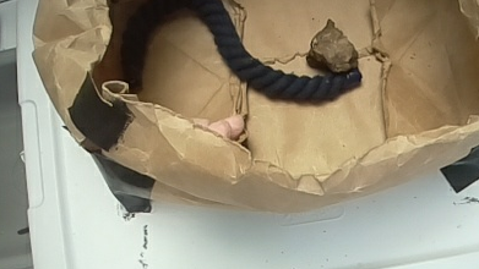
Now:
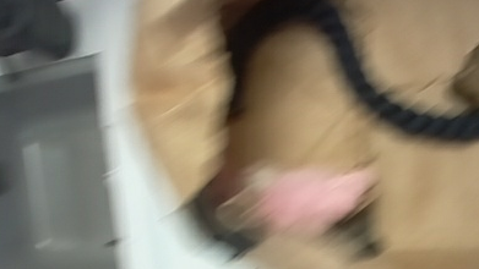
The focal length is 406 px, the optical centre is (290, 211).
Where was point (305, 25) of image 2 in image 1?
[194, 12]
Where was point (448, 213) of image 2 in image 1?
[316, 155]
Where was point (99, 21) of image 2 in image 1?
[20, 18]
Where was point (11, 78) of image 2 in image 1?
out of view
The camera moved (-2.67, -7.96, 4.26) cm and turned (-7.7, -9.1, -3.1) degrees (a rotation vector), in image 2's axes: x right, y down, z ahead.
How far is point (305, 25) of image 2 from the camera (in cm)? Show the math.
In image 1: (194, 12)
Lens distortion: too large to triangulate
Depth by eye ≈ 25.2 cm
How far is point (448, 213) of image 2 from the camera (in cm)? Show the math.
In image 1: (316, 155)
Lens distortion: small
With the camera's turn undone = (316, 155) rotated by (7.7, 9.1, 3.1) degrees = (388, 99)
Parallax in y = 99 − 213 = -114 px
Pixels from centre = 99 − 211 = -112 px
Depth = (focal length × move down − pixels from centre × move ahead) ÷ parallax = (406 × (-7.96) − (-112) × 4.26) ÷ (-114) = (-3231.76 − (-477.12)) ÷ (-114) = -2754.64 ÷ (-114) = 24.2 cm
